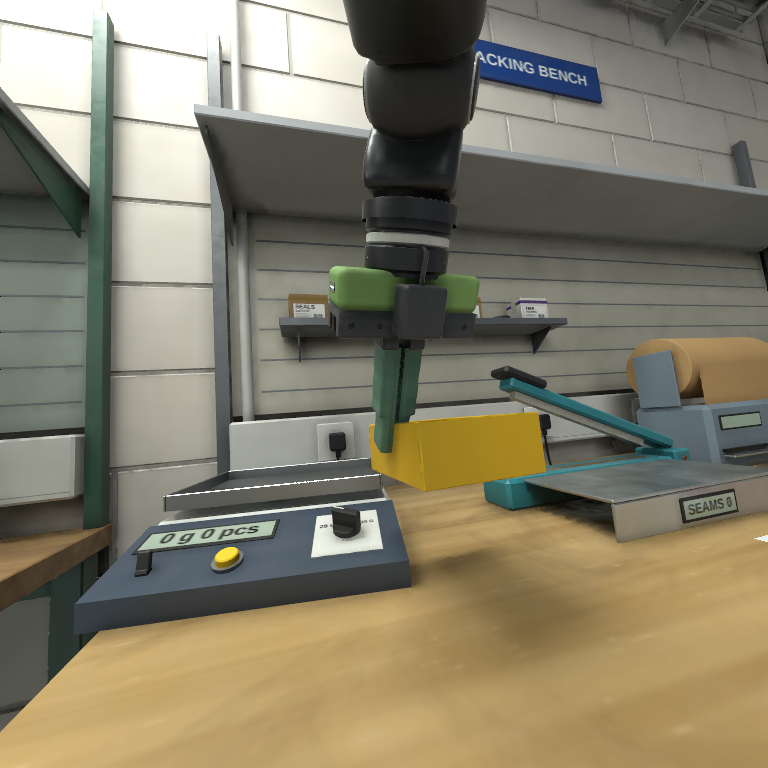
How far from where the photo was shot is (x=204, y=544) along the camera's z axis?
35.8cm

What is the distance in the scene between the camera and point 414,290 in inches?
8.46

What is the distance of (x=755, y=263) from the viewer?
127.5 cm

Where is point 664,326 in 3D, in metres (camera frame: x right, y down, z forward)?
(0.951, -0.195, 1.109)

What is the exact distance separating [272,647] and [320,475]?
348mm

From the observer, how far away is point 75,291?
0.697 meters

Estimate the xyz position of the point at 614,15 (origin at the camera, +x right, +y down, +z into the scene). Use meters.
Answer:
(0.902, -1.442, 1.280)

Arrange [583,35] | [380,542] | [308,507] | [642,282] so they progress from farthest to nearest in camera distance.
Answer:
[583,35], [642,282], [308,507], [380,542]

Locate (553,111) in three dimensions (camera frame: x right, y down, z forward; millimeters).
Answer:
(590, -949, 1139)

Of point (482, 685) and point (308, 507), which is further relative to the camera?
point (308, 507)

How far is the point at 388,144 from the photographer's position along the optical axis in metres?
0.210

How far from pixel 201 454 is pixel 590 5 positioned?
2071mm

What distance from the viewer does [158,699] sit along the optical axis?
207 mm

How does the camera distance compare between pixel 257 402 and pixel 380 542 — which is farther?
pixel 257 402

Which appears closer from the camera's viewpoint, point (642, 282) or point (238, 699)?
point (238, 699)

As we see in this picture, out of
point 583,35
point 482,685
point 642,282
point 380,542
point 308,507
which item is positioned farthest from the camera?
point 583,35

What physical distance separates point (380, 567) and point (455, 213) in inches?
12.37

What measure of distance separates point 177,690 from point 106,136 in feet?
3.417

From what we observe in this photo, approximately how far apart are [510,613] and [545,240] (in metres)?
1.076

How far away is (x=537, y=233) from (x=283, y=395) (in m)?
0.903

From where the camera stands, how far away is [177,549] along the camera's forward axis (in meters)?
0.353

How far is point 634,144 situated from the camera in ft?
3.983

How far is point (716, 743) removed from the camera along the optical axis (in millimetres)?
154
